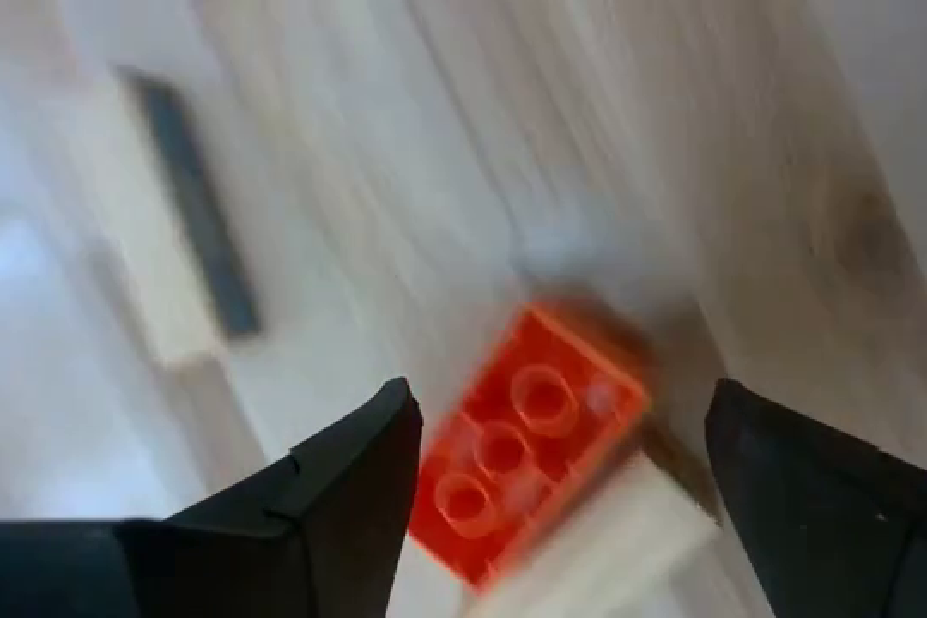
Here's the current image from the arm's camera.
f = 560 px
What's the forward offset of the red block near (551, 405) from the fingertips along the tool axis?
Roughly 6mm
